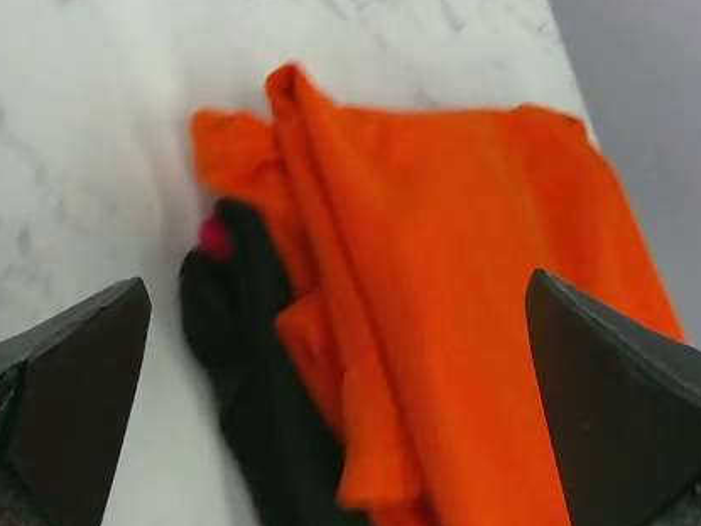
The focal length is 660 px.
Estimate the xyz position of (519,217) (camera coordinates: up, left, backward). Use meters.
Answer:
(0.020, -0.072, -0.284)

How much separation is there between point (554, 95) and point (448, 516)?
335 mm

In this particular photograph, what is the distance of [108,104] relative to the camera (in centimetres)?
23.8

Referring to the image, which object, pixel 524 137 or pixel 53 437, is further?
pixel 524 137

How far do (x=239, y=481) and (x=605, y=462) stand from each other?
158 mm

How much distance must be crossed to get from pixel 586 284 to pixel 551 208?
0.133ft

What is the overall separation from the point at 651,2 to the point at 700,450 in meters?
0.502

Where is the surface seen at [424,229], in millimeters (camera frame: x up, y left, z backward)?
(12, -26, -230)

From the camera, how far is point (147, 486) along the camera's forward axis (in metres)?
0.218

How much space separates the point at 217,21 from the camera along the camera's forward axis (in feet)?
0.916

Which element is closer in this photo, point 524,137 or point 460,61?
point 524,137

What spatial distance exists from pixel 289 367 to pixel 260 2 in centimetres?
17.7

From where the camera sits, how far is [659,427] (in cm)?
9.0

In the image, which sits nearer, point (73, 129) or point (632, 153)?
point (73, 129)

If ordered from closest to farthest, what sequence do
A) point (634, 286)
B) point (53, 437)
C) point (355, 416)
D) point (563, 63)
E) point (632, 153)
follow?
1. point (53, 437)
2. point (355, 416)
3. point (634, 286)
4. point (563, 63)
5. point (632, 153)

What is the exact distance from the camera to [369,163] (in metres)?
0.227

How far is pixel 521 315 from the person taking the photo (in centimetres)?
25.4

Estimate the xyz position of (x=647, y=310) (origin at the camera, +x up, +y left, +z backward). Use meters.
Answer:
(-0.022, -0.140, -0.315)

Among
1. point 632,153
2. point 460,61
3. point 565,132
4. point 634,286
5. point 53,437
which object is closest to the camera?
point 53,437

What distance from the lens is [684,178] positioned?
19.48 inches

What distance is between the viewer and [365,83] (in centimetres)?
33.0

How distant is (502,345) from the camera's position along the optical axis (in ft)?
0.781

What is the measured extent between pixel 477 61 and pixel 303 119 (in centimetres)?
21.7
